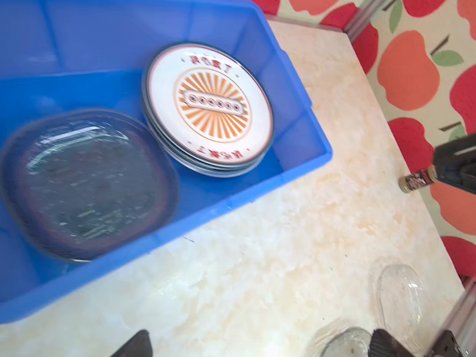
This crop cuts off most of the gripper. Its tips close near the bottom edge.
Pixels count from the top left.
gripper-frame vertical shift to the blue plastic bin at 26,61: up 10 centimetres
Image-frame vertical shift to point the jaws at the round white sunburst plate at 207,100: up
hand lateral shift for the blue plastic bin at 26,61: left 24 centimetres
the round white sunburst plate at 207,100 L/R of the gripper: left
fingertips to the round white sunburst plate at 207,100 along approach axis: 29 centimetres
